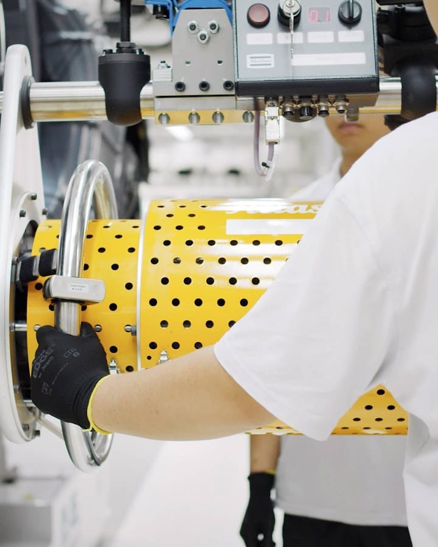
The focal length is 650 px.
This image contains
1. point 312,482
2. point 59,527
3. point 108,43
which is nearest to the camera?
point 312,482

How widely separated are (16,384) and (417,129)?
27.9 inches

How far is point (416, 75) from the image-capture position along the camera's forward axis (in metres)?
1.05

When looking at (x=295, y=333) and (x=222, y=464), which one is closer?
(x=295, y=333)

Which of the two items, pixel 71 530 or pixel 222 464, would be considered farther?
pixel 222 464

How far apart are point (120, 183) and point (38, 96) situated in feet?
6.43

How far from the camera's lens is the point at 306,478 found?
158 cm

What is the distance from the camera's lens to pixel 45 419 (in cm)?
113

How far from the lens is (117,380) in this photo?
813 mm

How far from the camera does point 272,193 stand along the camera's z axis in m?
9.70

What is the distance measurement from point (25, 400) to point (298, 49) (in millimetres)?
683

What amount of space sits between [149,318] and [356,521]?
2.86 ft

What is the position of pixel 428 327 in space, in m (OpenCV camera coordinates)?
(0.21, 0.05, 0.66)

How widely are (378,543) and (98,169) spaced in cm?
109

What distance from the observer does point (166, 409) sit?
745 mm

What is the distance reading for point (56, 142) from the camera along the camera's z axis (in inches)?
99.0

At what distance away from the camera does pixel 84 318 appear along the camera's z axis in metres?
0.98

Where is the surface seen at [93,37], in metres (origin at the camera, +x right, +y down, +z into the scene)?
(-0.51, -0.96, 2.63)

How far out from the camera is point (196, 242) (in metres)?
1.01

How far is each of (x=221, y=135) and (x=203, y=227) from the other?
23.5ft

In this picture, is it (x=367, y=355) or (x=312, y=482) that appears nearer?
(x=367, y=355)

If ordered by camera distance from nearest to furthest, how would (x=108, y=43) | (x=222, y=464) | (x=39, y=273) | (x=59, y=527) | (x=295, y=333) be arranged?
(x=295, y=333)
(x=39, y=273)
(x=59, y=527)
(x=108, y=43)
(x=222, y=464)

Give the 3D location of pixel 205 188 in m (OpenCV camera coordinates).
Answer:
(-0.17, -1.10, 8.40)
